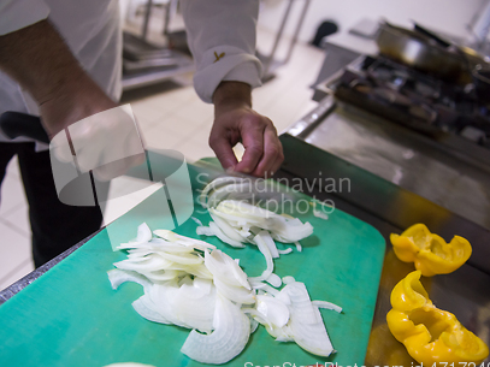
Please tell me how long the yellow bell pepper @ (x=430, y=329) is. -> 94 mm
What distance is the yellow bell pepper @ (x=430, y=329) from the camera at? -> 383 mm
